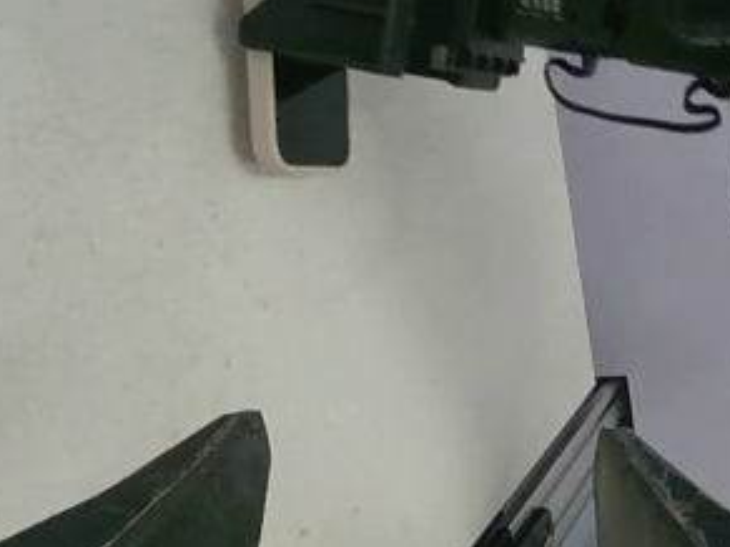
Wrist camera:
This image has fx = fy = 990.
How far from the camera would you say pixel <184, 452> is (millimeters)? Pixel <184, 452> is at a depth of 129 mm.
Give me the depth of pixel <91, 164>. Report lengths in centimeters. Pixel <91, 164> lies at roughly 38.6 cm from the camera.
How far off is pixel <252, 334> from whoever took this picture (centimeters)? In camera coordinates, pixel <252, 334> has a depth of 46.1 cm.
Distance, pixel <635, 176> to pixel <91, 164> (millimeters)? A straight line from pixel <635, 176> to pixel <91, 164> would be 542 mm long.
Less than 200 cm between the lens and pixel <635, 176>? Yep.
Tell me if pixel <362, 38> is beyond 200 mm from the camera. Yep.
